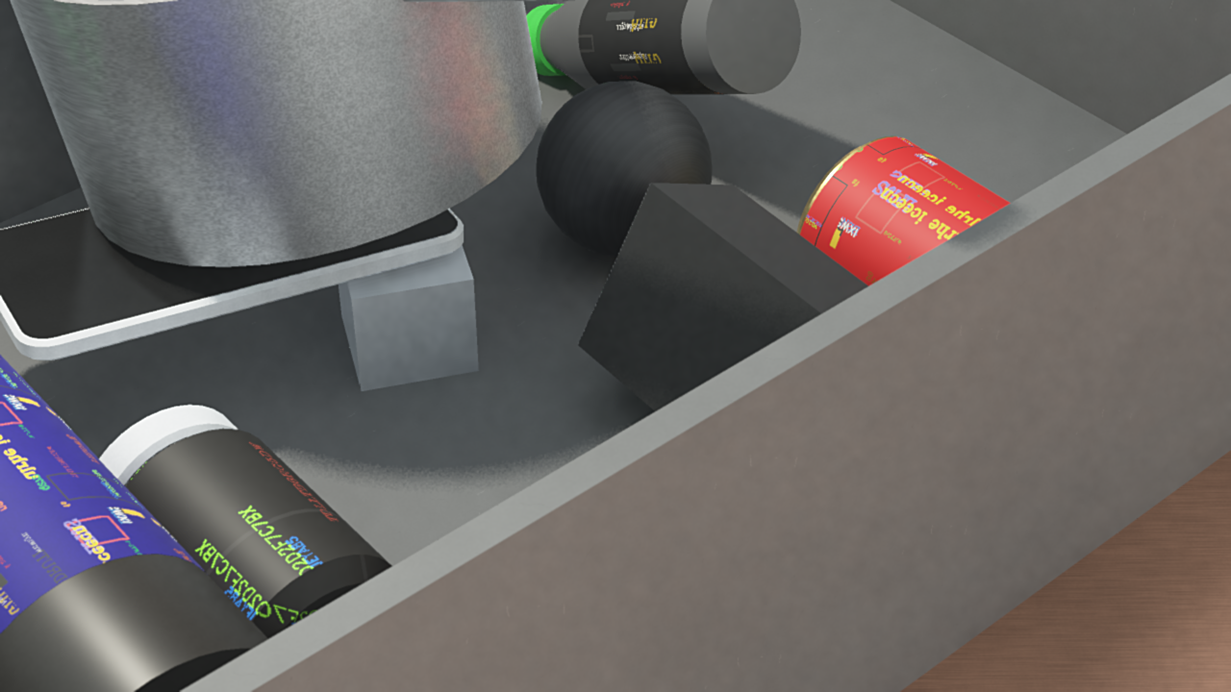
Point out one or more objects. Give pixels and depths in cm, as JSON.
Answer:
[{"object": "bottle", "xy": [668, 43], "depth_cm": 79.2}]

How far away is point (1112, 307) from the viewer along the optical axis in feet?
2.003

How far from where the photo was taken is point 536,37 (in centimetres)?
87.8

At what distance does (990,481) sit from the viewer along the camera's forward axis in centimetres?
61.7

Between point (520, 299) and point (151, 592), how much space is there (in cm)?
29.9

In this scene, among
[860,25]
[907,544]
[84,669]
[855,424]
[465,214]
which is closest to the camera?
[84,669]

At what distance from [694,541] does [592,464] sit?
0.050 metres

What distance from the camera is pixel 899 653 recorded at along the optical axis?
25.05 inches

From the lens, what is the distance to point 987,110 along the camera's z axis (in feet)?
2.894

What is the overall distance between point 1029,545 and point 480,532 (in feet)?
0.822

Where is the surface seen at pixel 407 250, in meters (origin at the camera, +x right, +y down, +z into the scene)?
(-0.072, -0.033, 0.726)

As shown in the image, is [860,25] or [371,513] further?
[860,25]

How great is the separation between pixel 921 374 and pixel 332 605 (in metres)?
0.182

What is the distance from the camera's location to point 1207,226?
24.62 inches

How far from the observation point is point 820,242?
0.745 meters

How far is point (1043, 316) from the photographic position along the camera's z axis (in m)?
0.585

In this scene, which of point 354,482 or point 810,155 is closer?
point 354,482

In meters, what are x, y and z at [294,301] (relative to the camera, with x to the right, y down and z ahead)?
(-0.120, -0.017, 0.788)
